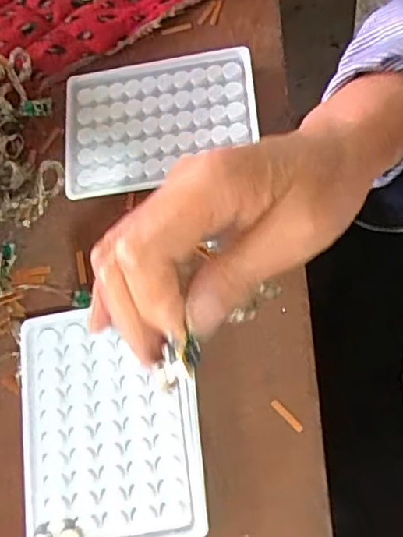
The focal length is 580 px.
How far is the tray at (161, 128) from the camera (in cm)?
38.6
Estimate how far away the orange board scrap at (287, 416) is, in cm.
32.4
